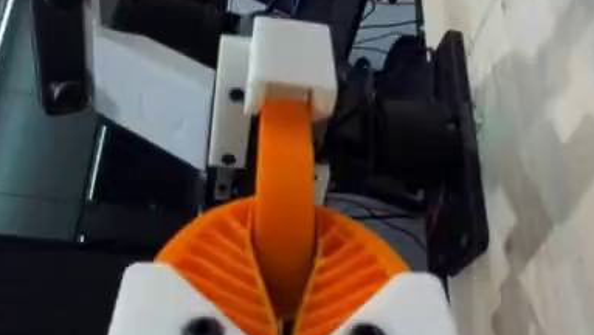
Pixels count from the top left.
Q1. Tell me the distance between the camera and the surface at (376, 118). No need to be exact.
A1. 17in.

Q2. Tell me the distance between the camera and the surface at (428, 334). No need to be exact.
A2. 5in.

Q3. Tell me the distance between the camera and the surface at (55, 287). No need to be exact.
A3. 68in.

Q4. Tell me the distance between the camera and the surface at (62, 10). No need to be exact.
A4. 12in.

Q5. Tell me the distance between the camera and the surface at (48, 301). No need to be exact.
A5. 67in.

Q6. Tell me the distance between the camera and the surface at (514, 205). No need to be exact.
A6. 14in.

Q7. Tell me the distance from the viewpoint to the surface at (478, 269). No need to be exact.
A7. 16in.

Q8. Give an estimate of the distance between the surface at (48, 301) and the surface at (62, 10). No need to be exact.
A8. 64in.

